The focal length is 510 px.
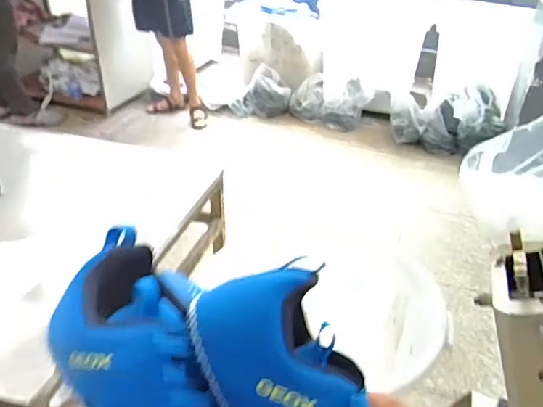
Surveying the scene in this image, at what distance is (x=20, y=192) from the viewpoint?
2641mm

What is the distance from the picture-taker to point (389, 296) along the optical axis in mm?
1454

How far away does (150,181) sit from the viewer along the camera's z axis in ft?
8.646

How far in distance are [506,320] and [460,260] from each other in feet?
5.117

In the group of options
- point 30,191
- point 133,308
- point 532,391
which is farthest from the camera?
point 30,191

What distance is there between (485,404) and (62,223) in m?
2.001

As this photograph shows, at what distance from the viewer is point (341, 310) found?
5.359 ft

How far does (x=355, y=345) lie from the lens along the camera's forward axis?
1.547 m

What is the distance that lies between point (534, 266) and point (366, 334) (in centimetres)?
55.8

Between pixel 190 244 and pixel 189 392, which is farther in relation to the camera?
pixel 190 244

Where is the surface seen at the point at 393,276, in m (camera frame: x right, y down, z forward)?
(0.358, 0.213, 1.442)

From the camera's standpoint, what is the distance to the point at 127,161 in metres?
2.773

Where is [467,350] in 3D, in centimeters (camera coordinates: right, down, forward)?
(82.0, 61.9, 201.7)

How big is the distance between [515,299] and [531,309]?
5.2 centimetres

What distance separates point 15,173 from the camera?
2.696 meters

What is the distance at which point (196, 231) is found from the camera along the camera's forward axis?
1.428m

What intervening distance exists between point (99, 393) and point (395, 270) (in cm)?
124.4

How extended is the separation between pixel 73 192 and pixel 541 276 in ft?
7.213

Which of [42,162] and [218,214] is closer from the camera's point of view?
[218,214]

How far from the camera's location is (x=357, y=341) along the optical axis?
5.083 ft

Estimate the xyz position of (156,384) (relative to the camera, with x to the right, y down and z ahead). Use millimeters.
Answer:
(-62, 100, 282)

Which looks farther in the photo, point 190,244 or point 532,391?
point 190,244

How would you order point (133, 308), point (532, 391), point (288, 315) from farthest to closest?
1. point (532, 391)
2. point (133, 308)
3. point (288, 315)
